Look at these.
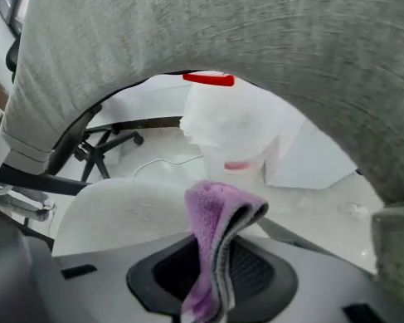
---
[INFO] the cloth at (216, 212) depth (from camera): 85 mm.
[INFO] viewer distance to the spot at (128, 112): 869 mm.
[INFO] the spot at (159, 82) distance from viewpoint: 624 mm.
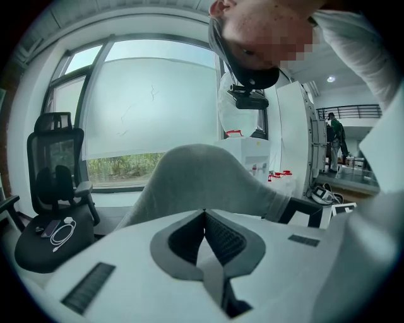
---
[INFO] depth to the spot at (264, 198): 292 mm.
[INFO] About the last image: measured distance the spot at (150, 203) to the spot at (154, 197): 21 mm.
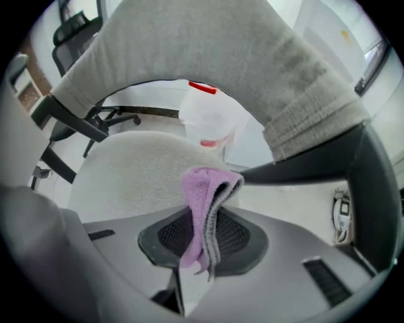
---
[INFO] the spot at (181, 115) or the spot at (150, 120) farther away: The spot at (150, 120).
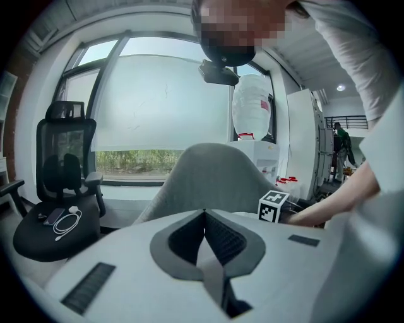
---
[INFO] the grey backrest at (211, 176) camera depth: 310 mm.
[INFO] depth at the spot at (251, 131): 555 mm.
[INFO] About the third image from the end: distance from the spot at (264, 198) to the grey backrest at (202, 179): 235 mm.
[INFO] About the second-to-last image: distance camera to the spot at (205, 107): 350 mm.
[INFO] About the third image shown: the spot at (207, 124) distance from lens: 409 mm.
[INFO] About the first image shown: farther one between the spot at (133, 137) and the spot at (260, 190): The spot at (133, 137).
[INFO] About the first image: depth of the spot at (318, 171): 360 mm.
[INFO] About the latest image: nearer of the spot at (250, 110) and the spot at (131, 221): The spot at (250, 110).
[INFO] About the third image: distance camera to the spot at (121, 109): 838 mm.
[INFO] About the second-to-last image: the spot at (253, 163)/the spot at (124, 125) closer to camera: The spot at (253, 163).
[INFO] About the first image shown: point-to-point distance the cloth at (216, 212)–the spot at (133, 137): 961 mm.
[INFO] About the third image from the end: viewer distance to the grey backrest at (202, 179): 307 mm.
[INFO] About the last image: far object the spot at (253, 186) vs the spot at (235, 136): The spot at (235, 136).
